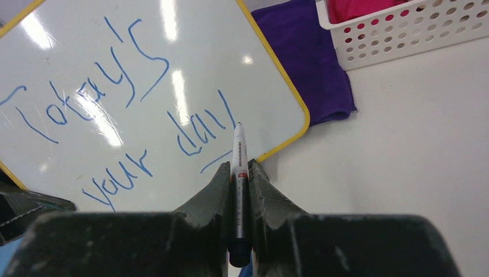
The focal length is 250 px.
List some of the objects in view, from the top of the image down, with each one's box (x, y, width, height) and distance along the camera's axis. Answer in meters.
1. white plastic basket: [317, 0, 172, 70], 0.282 m
2. dark purple cloth: [251, 0, 105, 126], 0.387 m
3. whiteboard with yellow edge: [0, 0, 309, 211], 0.282 m

